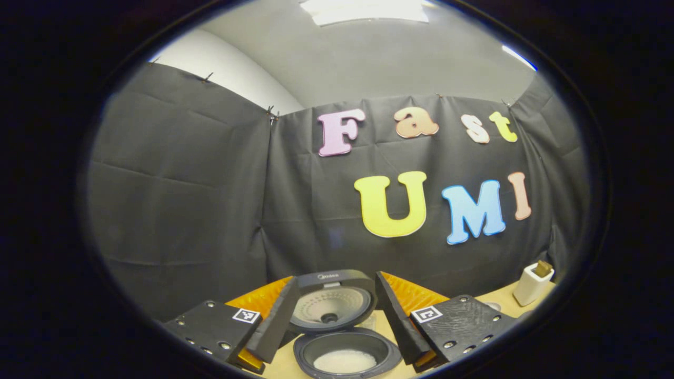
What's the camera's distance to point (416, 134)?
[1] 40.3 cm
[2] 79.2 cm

[2]

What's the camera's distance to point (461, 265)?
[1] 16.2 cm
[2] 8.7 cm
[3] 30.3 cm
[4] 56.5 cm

[4]

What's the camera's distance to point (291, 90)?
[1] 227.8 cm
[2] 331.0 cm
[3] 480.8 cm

[1]

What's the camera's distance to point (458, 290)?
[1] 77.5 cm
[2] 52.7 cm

[2]

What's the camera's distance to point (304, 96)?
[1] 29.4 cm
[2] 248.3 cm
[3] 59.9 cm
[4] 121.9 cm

[2]

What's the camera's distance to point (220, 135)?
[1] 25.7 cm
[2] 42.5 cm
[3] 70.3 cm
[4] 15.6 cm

[3]

